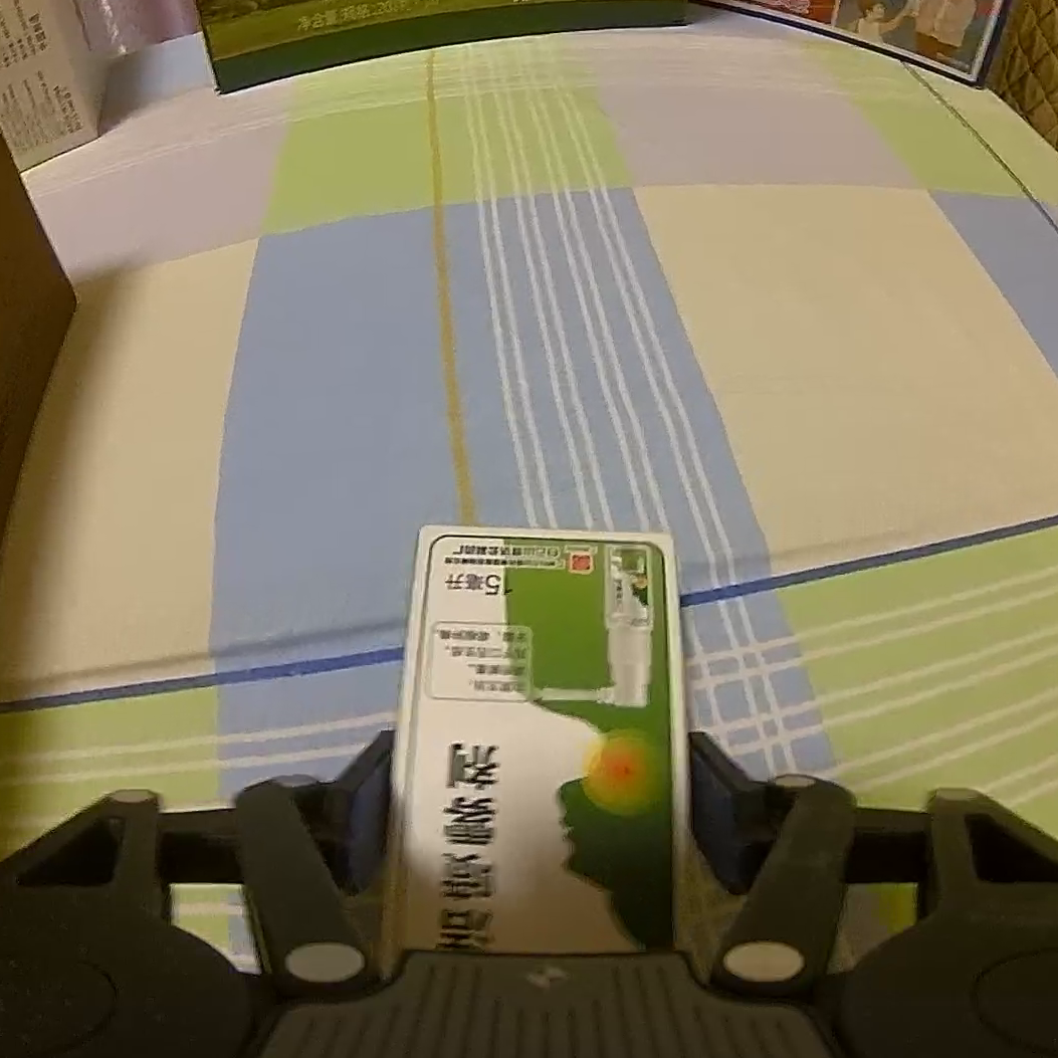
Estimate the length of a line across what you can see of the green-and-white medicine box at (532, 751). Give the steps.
True size ≈ 5.0 cm
Edge pixels: (394, 747), (687, 756)
Size in the image = √((687 − 394)² + (756 − 747)²) = 293 px
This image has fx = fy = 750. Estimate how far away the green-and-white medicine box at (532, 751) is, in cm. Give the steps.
Distance = focal length × true size / size in the image = 750 × 5.0 / 293 = 12.8 cm
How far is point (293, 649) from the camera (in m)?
0.169
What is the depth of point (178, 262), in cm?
23.5
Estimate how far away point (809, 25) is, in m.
0.347
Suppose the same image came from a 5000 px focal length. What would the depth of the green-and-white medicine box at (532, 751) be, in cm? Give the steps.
Distance = focal length × true size / size in the image = 5000 × 5.0 / 293 = 85.3 cm
